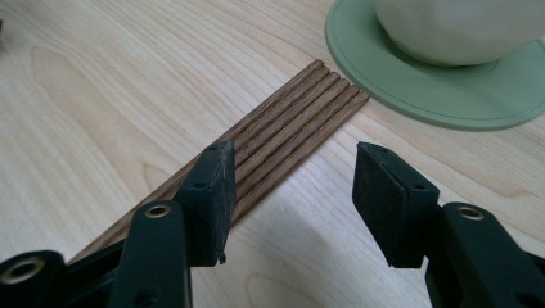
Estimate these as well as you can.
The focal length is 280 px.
Query: what depth is the spot at pixel (106, 37) at
Roughly is fine.
Result: 19 cm
Query: Where along the depth axis is the spot at pixel (224, 67), counting from the camera? Roughly is fine.
Result: 18 cm
Query: Depth of the spot at pixel (79, 177) from the viewer? Roughly is fine.
Result: 14 cm
Query: Please determine whether the spot at pixel (544, 98) is closer to the camera than the spot at pixel (498, 40). Reply YES or NO.
Result: NO
Query: The spot at pixel (130, 214) from the spot at pixel (544, 98), distance? Roughly is fine.
Result: 25 cm
Query: Depth of the spot at pixel (130, 214) from the viewer? Roughly is fine.
Result: 12 cm
